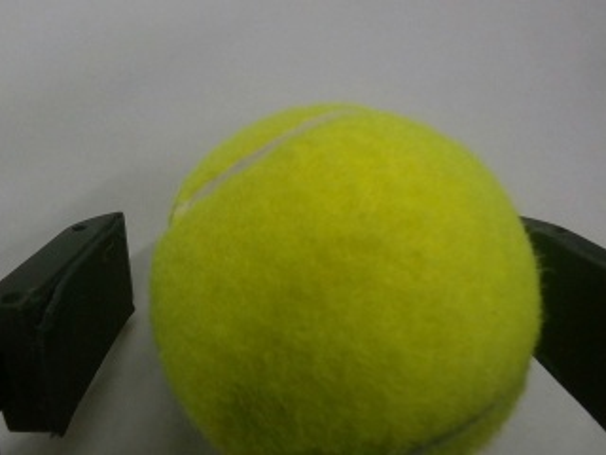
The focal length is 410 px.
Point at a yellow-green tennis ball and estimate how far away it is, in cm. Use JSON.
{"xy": [343, 281], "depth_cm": 4.8}
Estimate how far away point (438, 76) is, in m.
0.16
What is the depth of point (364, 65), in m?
0.15
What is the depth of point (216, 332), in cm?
5.3
